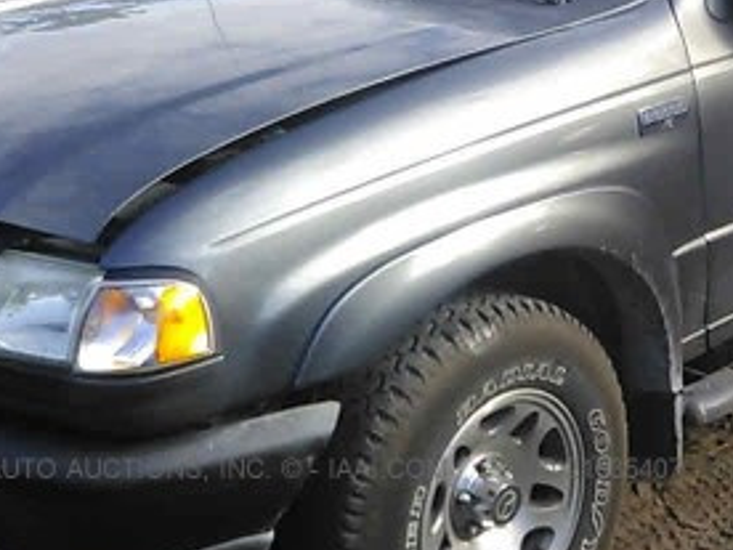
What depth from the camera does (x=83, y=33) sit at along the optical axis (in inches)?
134

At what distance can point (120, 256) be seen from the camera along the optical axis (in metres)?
2.55

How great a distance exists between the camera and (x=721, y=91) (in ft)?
10.9

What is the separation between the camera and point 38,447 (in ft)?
8.62

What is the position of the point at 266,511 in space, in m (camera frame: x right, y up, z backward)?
(-0.17, -0.42, -2.67)

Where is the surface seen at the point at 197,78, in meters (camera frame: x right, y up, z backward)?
(-0.34, 0.40, -2.96)

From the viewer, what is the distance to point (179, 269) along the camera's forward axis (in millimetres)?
2528

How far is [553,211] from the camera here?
2954mm

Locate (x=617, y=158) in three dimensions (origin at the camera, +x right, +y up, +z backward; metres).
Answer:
(0.54, 0.25, -3.11)

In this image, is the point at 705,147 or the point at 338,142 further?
the point at 705,147

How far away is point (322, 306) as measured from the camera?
2.65m

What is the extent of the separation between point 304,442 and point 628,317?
94 centimetres

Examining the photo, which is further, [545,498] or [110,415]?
[545,498]

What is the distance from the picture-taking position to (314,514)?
276 cm

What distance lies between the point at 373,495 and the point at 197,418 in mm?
377

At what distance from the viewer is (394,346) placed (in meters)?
2.76

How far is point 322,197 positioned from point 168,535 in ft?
2.12

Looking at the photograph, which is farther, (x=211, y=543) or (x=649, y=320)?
(x=649, y=320)

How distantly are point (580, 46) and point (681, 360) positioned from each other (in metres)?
0.79

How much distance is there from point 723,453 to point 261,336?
6.40 feet

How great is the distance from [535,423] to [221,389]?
0.79 metres
